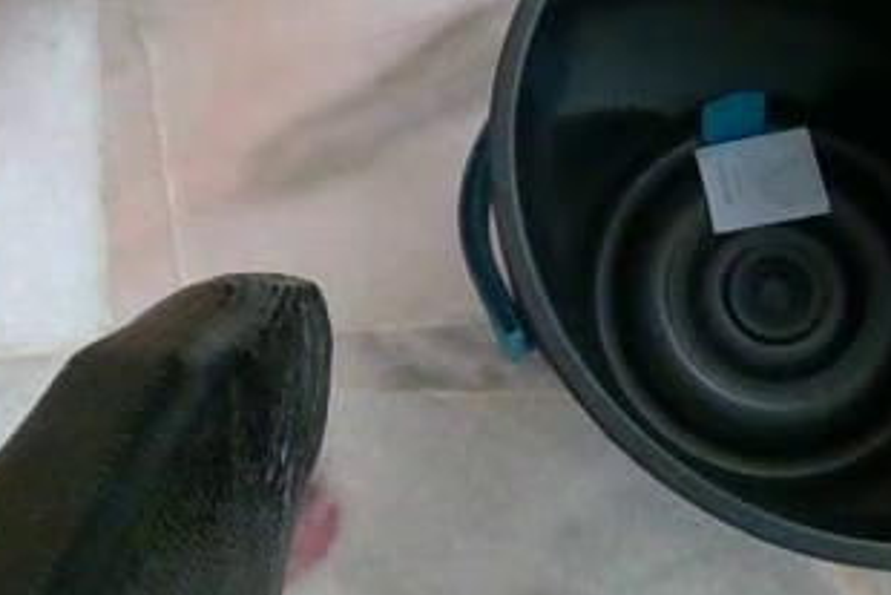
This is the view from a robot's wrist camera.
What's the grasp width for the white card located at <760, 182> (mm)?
About 67 millimetres.

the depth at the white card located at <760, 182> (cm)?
About 69.1 centimetres.

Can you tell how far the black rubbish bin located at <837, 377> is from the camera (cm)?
About 66.2 centimetres.

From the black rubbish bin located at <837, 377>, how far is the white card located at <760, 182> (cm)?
About 12.3 centimetres.

